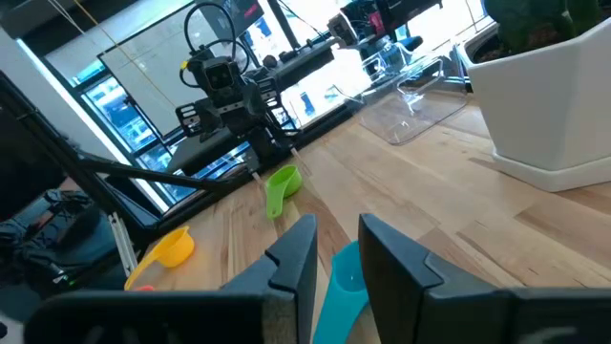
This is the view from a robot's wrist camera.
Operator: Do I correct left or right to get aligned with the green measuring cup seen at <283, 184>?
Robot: left
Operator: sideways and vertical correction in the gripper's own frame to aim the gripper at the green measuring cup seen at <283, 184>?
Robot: left: 2.4 in, then down: 6.0 in
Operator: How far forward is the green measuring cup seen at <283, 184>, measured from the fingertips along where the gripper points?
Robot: 15.8 in
